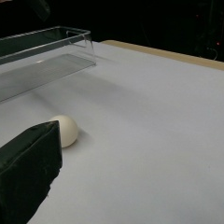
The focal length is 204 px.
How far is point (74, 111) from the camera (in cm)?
32.7
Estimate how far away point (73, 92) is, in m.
0.382
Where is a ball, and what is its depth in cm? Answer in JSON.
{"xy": [64, 131], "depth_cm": 23.8}
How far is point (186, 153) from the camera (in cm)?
23.3
